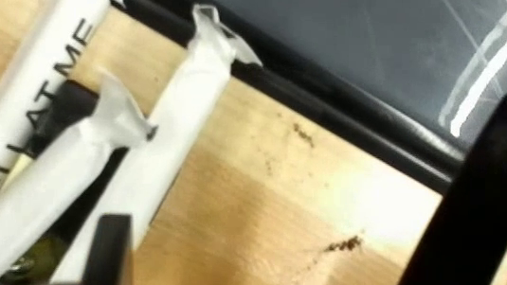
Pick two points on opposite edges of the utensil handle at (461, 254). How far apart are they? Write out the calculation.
Actual size ≈ 1.7 cm
Edges: (422, 235), (496, 271)
Apparent size = sqrt((496 - 422)^2 + (271 - 235)^2) = 82 px
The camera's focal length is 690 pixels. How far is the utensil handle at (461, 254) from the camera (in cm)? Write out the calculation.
Distance = focal length * actual size / apparent size = 690 * 1.7 / 82 = 14.3 cm
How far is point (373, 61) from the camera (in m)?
0.221
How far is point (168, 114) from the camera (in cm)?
18.5
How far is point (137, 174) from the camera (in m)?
0.185
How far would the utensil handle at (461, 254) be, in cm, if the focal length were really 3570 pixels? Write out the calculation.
Distance = focal length * actual size / apparent size = 3570 * 1.7 / 82 = 74.0 cm
